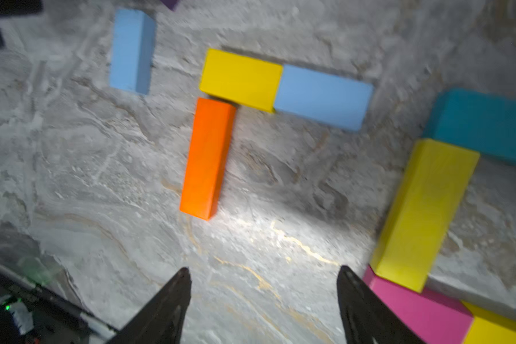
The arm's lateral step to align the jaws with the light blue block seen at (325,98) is 4 centimetres to the right.
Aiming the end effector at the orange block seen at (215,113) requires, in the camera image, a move up.
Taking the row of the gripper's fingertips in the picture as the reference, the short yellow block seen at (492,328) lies below it.
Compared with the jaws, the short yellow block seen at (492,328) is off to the right.
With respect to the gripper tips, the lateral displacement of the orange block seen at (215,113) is 4 centimetres to the left.
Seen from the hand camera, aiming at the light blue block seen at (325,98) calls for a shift up.
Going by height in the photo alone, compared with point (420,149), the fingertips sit lower.
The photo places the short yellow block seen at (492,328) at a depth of 12 centimetres.
